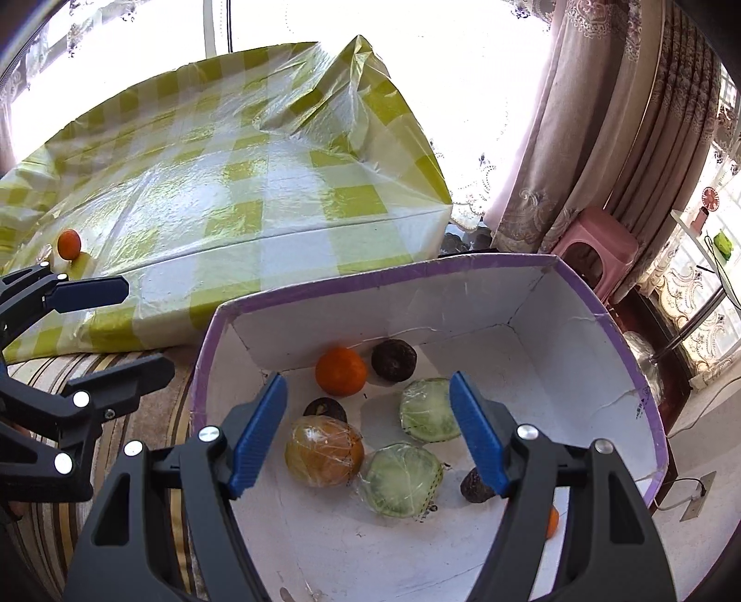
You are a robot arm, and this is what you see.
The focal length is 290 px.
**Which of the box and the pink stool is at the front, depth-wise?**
The box is nearer the lens.

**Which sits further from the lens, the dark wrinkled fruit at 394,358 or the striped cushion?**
It would be the dark wrinkled fruit.

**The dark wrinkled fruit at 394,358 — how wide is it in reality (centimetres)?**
Around 4.2cm, I'd say.

